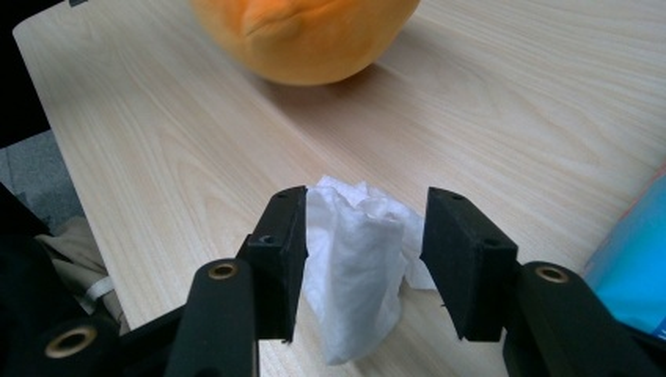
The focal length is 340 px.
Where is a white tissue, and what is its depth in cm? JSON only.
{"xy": [363, 228], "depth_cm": 12.0}
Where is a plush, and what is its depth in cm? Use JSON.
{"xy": [303, 43], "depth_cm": 17.9}
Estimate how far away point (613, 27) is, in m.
0.23
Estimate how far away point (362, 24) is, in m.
0.18
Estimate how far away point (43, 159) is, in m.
1.35
